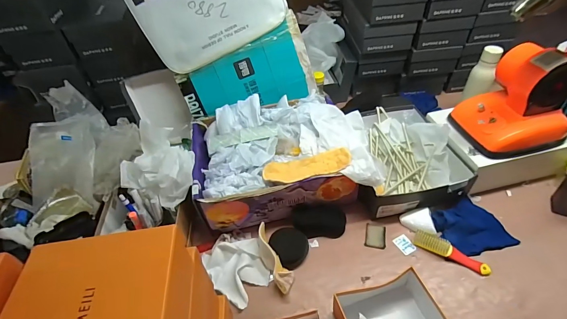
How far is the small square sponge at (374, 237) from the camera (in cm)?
74.1
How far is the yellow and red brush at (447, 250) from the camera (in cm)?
69.1
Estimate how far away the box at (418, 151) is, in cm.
85.4
